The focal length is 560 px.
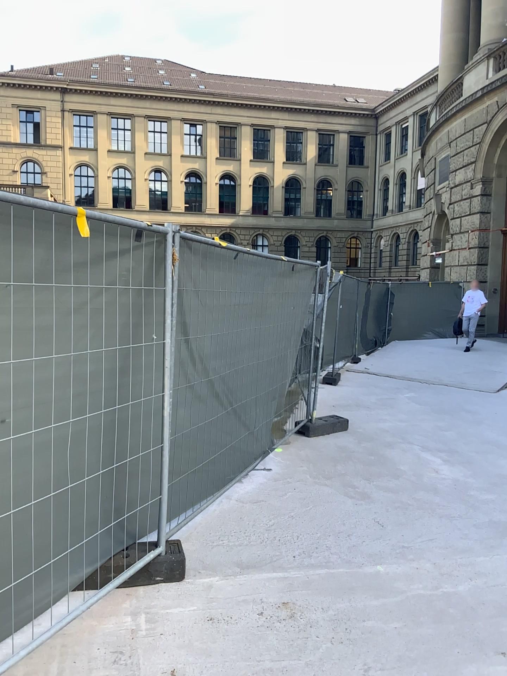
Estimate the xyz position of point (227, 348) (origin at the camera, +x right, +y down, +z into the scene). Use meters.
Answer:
(-0.21, 0.15, 4.62)

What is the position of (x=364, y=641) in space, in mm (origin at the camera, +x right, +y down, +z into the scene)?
(535, 1486, 2695)

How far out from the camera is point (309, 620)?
2832 millimetres

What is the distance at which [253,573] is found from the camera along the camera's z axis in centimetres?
328

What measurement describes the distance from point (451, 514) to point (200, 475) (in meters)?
1.89

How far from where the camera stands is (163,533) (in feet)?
11.3

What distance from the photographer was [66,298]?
2.47 metres

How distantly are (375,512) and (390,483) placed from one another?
0.66 metres

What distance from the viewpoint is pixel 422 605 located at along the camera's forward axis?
3.03m

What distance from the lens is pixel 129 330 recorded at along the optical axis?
3051 millimetres

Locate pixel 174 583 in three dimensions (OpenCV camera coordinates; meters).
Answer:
(-0.43, 1.40, 3.12)

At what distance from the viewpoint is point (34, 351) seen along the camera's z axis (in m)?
2.31

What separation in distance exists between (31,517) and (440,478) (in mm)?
3573

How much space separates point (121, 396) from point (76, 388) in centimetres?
50

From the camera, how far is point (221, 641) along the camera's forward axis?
2639mm

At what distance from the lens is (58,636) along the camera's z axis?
2.62 m

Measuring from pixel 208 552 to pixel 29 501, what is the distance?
4.43 feet

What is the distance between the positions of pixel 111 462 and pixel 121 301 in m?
0.98
